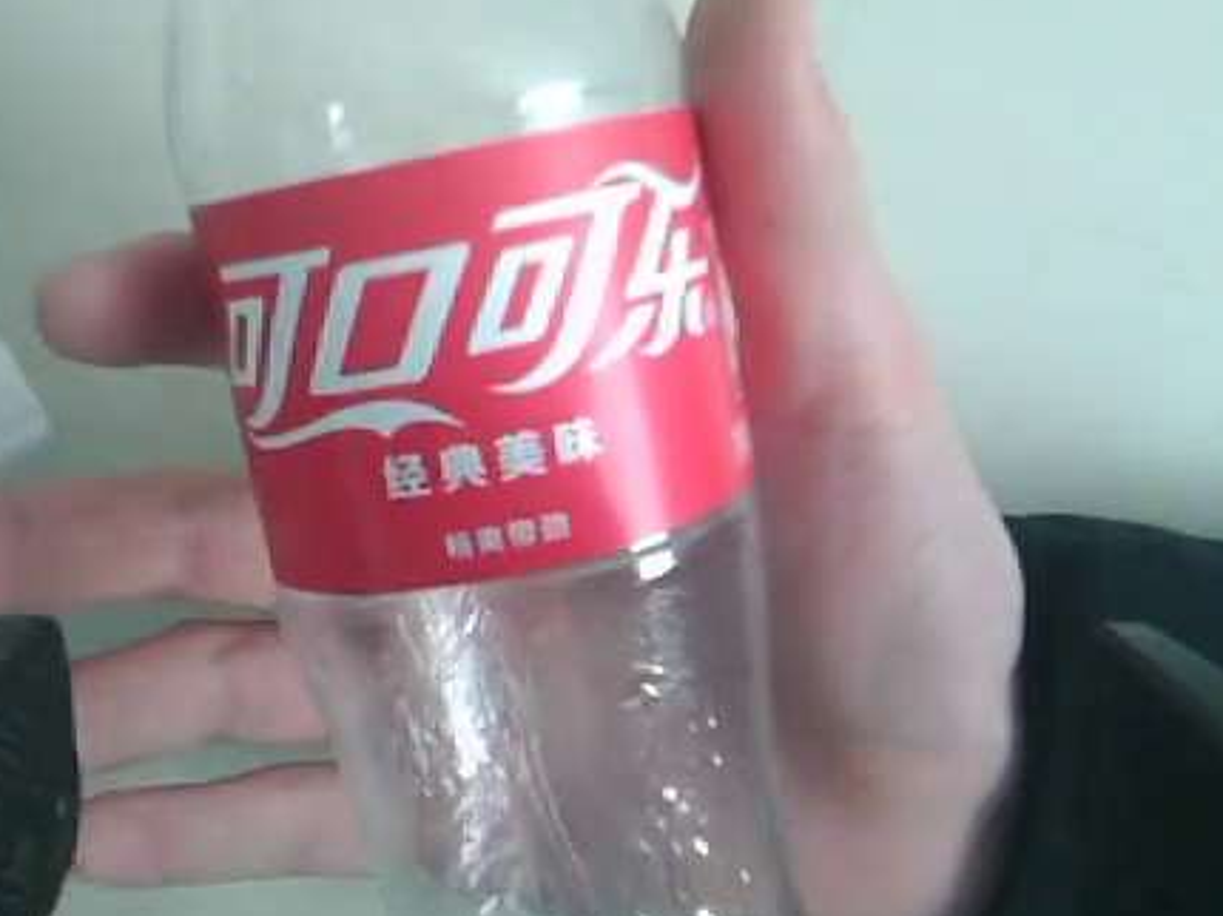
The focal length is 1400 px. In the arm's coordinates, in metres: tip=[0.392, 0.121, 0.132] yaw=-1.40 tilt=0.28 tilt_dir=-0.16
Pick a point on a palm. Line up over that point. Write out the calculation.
Palm: at (891, 558)
Where the gripper would land: (546, 609)
Offset right in the image ≈ 0.049 m
Offset up in the image ≈ -0.001 m
Image right, in the arm's axes = (cos(yaw), sin(yaw)) = (cos(-1.40), sin(-1.40)) = (0.170, -0.985)
Image up, in the arm's axes = (-sin(yaw), cos(yaw)) = (0.985, 0.170)
Move = offset right · image right + offset up · image up = 0.049 · (0.170, -0.985) + (-0.001) · (0.985, 0.170) = (0.007, -0.048) m
Goal = tip + move = (0.392, 0.121) + (0.007, -0.048) = (0.399, 0.073) m
Distance to move = √(0.007² + (-0.048)²) = 0.049 m
Lined up to begin with (within 0.02 m)? 0.049 ≥ 0.02, so no
